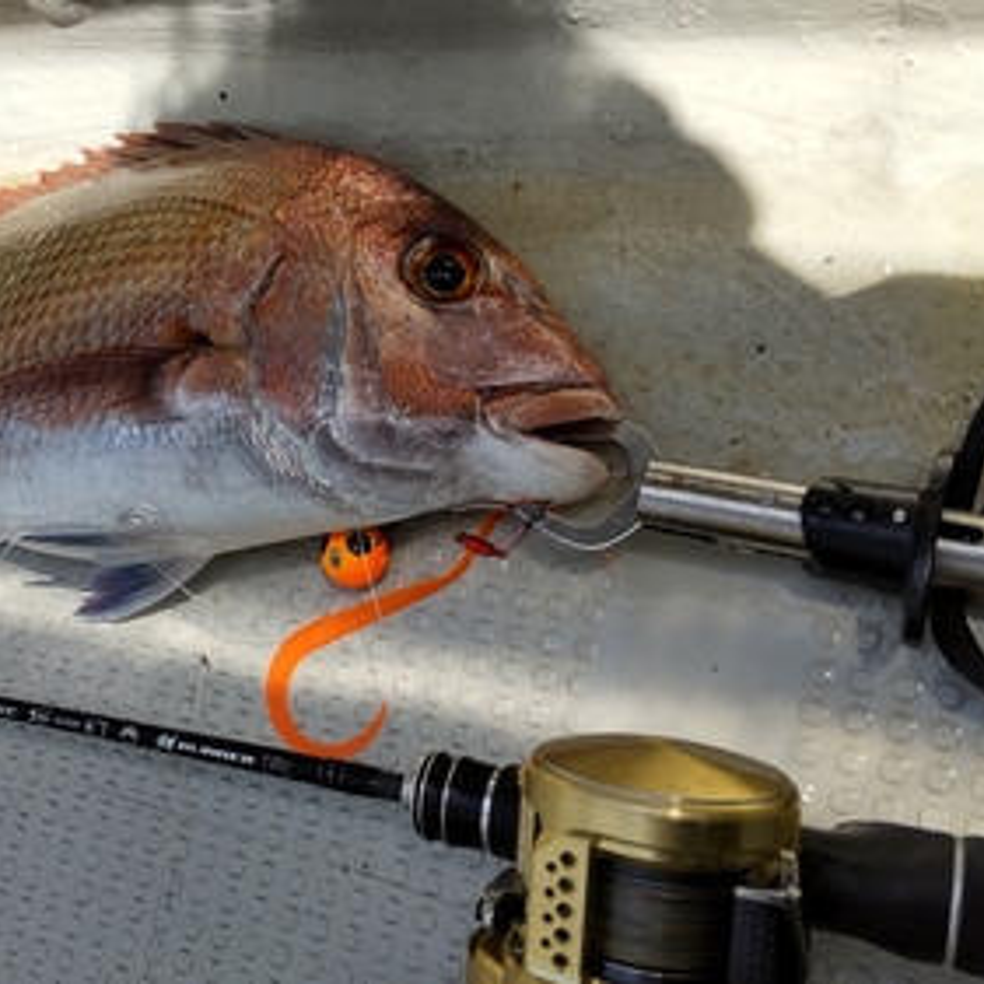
The baitcasting reel at x=646, y=870 is roughly 100 mm across.
Along the camera's viewing axis, the baitcasting reel at x=646, y=870 is 545 mm out.
